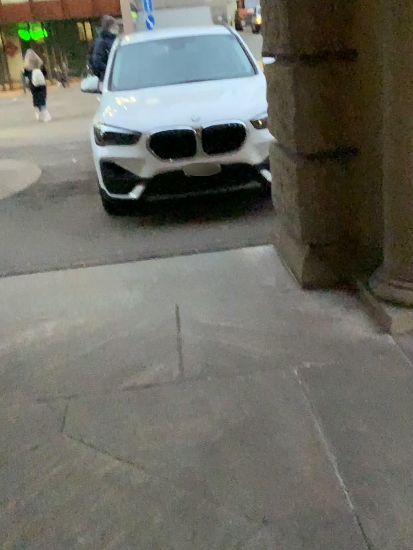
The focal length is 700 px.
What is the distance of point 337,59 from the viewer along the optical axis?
3595 millimetres

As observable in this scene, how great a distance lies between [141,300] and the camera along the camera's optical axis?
13.2 feet

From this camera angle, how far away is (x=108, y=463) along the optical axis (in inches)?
98.3

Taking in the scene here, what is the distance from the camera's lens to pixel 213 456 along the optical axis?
2.47 metres

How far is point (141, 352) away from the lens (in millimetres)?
3363

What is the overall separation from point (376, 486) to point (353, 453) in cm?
19

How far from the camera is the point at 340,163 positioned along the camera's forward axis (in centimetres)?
379

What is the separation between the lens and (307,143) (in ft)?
12.3

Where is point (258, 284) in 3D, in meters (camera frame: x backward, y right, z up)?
(-4.08, 0.31, -0.05)

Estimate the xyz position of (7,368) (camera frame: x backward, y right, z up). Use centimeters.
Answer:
(-334, -94, -44)

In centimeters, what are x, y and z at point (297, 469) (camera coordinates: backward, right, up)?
(-235, 31, -66)

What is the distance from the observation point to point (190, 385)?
118 inches

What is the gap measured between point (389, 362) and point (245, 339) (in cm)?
72

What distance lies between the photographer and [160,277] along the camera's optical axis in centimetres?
437

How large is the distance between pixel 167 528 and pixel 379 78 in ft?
7.75
